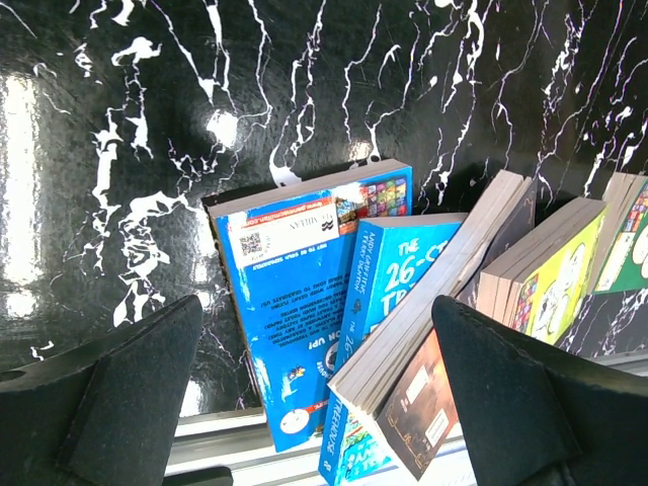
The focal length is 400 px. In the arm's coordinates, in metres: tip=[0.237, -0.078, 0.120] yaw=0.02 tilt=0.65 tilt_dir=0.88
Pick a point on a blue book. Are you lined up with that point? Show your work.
Blue book: pixel (397, 250)
Going straight down, the gripper lands at: (251, 226)
Offset right in the image ≈ 0.083 m
Offset up in the image ≈ -0.019 m
Image right, in the arm's axes = (cos(yaw), sin(yaw)) = (cos(0.02), sin(0.02)) = (1.000, 0.020)
Image up, in the arm's axes = (-sin(yaw), cos(yaw)) = (-0.020, 1.000)
Move = offset right * image right + offset up * image up = 0.083 * (1.000, 0.020) + (-0.019) * (-0.020, 1.000) = (0.083, -0.017) m
Target = tip + move = (0.237, -0.078) + (0.083, -0.017) = (0.320, -0.095) m
Length of the move = sqrt(0.083^2 + (-0.017)^2) = 0.085 m
Lined up (within 0.02 m)? 0.085 >= 0.02, so no
